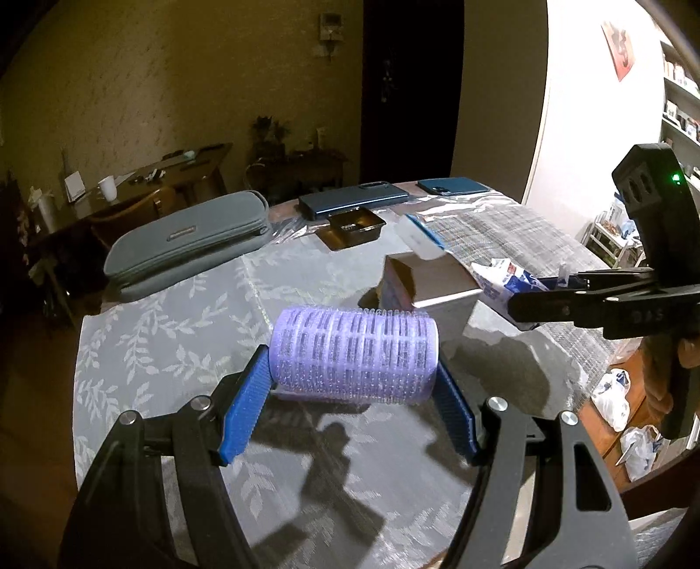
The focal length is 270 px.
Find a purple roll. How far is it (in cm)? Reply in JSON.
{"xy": [329, 354], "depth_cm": 10.1}
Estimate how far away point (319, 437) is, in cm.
14.7
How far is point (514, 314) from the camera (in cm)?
14.0
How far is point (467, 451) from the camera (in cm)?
6.2
